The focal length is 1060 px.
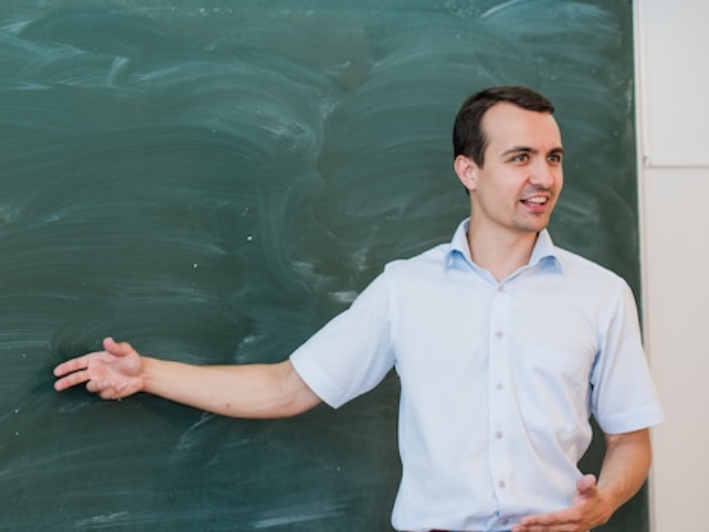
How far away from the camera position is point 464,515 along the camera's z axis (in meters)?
2.29

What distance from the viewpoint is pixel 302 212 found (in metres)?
2.72

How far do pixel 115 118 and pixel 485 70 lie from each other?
3.55ft

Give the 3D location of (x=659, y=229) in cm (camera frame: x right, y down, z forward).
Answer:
(96, -12, 336)

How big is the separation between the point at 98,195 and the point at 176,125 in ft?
0.84

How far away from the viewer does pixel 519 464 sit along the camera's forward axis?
7.63 feet

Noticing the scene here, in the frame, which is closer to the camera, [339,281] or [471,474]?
[471,474]

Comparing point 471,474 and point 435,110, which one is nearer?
point 471,474

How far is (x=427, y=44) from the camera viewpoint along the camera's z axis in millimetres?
2915

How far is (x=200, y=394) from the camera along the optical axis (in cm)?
242

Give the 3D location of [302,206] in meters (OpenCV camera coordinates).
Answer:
(-0.13, -0.15, 2.72)

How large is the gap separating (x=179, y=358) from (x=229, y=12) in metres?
0.87

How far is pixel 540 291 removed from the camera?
8.02 ft

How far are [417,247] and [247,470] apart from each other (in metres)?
0.76

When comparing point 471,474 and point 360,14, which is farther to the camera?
point 360,14

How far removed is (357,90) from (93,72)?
704 mm

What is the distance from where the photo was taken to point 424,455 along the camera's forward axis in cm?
238

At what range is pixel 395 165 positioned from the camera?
2.87 metres

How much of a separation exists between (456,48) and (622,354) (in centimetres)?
101

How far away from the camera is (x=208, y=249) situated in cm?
259

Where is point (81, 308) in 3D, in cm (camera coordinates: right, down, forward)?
(-64, 10, 245)
